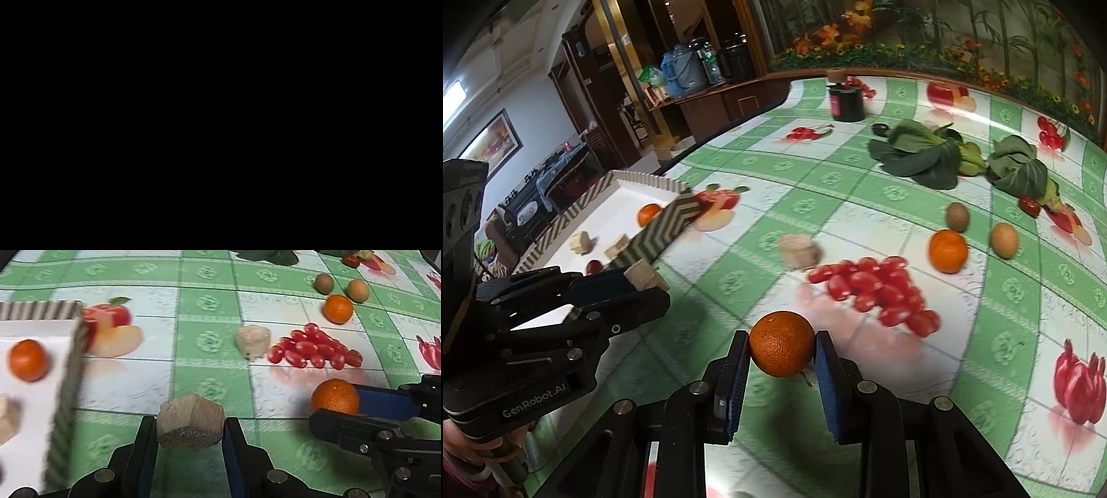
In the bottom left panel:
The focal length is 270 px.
Side to side, the width of the beige wooden chunk at <251, 342> is about 28 millimeters.
In this photo, of the zigzag-rimmed white cardboard tray at <64, 391> and the beige wooden chunk at <251, 342>, the one closer to the camera is the zigzag-rimmed white cardboard tray.
